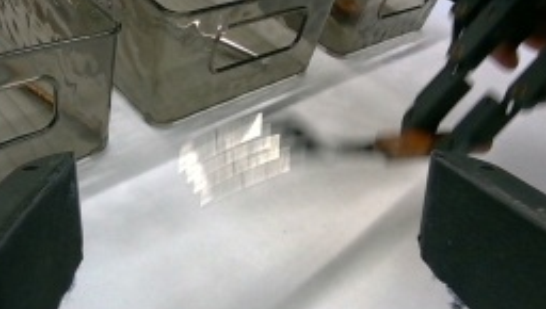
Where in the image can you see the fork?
[359, 145]

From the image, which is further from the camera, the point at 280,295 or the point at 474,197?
the point at 280,295

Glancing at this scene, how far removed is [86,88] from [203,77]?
0.264ft

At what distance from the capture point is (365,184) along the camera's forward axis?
0.953ft

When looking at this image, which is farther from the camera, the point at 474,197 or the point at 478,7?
the point at 478,7

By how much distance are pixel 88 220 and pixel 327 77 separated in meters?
0.225

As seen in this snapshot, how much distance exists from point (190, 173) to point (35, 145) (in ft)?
0.274

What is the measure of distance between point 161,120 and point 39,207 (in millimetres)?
201

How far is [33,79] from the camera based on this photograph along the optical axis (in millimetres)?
181

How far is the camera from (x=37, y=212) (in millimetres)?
73

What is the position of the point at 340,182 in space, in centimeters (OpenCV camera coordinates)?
(3.9, 1.7, 28.6)

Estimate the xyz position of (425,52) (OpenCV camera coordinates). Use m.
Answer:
(0.142, -0.097, 0.457)

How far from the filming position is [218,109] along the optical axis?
0.993 ft

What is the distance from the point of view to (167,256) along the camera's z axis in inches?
8.38

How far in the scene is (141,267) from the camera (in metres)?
0.204

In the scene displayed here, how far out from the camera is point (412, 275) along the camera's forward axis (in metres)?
0.248

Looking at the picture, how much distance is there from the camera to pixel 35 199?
7.3 centimetres

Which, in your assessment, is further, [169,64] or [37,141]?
[169,64]
